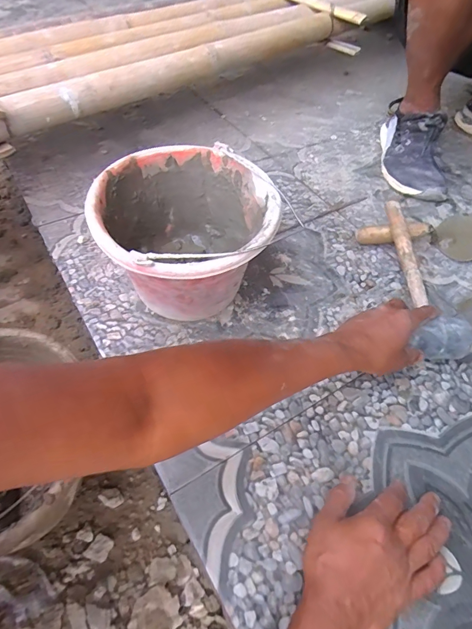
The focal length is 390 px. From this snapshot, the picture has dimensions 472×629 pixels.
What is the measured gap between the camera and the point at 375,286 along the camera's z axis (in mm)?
634

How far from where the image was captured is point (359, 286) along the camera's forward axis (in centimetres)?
62.9

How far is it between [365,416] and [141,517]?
353 mm

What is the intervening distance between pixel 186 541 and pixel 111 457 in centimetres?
37.4

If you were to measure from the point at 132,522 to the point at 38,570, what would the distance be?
0.13 meters

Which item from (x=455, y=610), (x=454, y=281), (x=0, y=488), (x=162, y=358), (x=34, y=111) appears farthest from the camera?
(x=454, y=281)

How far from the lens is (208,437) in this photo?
335 mm

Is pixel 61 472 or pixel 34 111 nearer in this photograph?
pixel 61 472

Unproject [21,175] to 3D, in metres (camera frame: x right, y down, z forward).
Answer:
(-0.403, -0.262, 0.725)

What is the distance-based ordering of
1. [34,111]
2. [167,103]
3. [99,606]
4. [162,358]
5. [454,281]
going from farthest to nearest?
1. [167,103]
2. [454,281]
3. [34,111]
4. [99,606]
5. [162,358]

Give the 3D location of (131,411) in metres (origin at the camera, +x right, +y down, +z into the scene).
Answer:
(-0.071, 0.065, 0.269)

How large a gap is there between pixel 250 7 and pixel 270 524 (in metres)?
1.01

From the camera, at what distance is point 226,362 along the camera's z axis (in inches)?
12.85

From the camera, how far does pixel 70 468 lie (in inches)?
9.74

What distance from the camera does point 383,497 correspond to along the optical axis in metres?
0.41

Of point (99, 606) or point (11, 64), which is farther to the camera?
point (11, 64)

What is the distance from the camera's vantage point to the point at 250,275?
626 millimetres

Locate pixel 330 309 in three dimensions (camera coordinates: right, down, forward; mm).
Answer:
(143, -8, 598)

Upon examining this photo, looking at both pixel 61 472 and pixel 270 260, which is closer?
pixel 61 472

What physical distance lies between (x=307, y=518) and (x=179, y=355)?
245 millimetres

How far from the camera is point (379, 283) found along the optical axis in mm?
637

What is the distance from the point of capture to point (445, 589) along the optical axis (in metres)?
0.39
